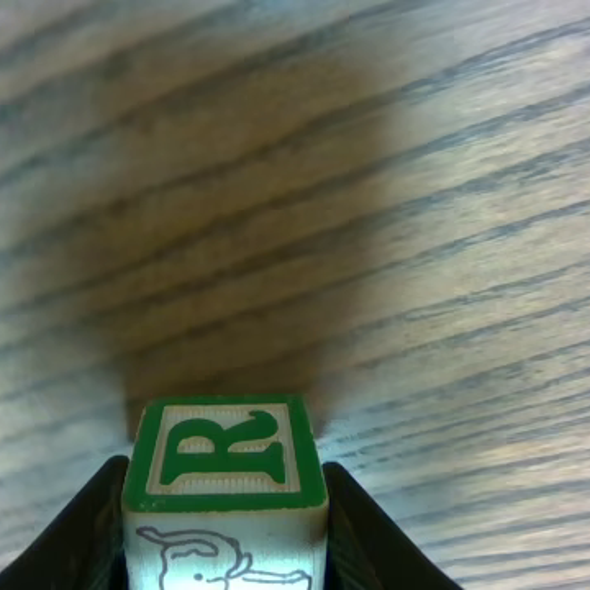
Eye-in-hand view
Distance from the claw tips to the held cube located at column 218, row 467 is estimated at 1.8 cm.
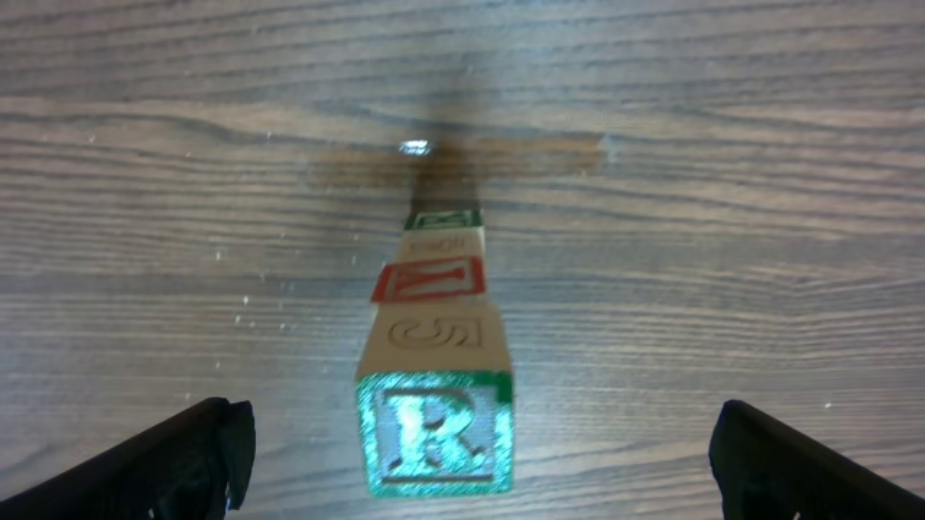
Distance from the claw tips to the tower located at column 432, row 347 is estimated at 1.7 cm.
